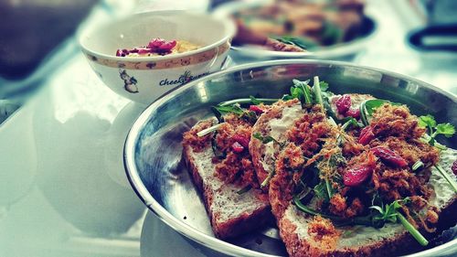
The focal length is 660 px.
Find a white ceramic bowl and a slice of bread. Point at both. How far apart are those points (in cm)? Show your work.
White ceramic bowl: at (155, 68), depth ≈ 44.6 cm
Slice of bread: at (226, 197), depth ≈ 38.2 cm
Gap in the image plane ≈ 9.4 cm
Depth gap = 44.6 − 38.2 = 6.4 cm
Straight-line distance = √(gap in the image plane² + depth gap²) = √(9.4² + 6.4²) = 11.4 cm
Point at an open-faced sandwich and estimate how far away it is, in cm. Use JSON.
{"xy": [227, 170], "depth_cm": 39.4}
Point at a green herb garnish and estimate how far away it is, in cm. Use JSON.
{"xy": [396, 217], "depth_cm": 34.3}
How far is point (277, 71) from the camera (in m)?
0.46
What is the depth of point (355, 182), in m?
0.35
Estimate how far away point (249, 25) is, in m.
0.53
